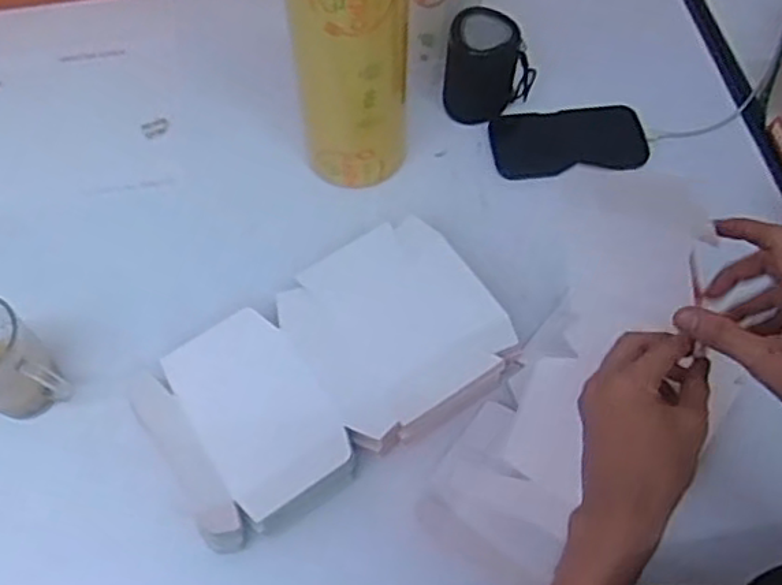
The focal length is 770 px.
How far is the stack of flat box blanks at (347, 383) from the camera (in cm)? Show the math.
Edge pixels: (171, 472), (479, 278)
True size across the line of sight ≈ 31.8 cm
Size in the image = √((479 - 171)² + (472 - 278)²) = 364 px
Depth = focal length × true size / size in the image = 770 × 31.8 / 364 = 67.3 cm
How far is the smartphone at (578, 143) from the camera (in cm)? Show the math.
Edge pixels: (491, 150), (646, 136)
True size across the line of sight ≈ 17.1 cm
Size in the image = √((646 - 491)² + (150 - 136)²) = 156 px
Depth = focal length × true size / size in the image = 770 × 17.1 / 156 = 84.4 cm
